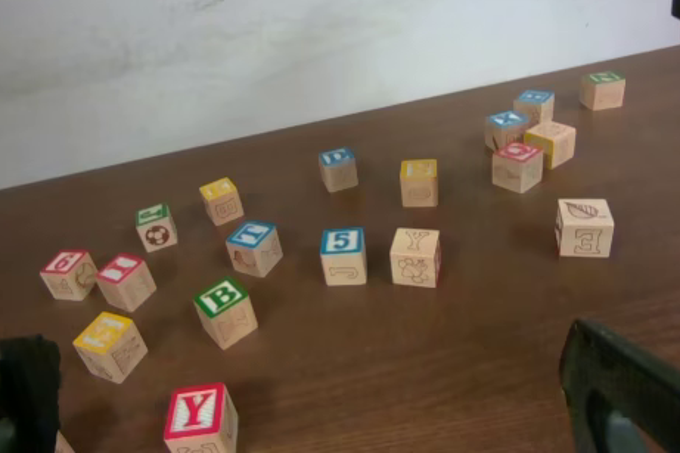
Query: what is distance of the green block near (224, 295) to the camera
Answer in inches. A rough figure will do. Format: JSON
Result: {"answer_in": 13}
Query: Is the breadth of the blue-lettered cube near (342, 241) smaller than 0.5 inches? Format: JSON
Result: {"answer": false}
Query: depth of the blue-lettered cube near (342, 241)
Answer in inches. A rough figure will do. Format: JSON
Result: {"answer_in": 14}
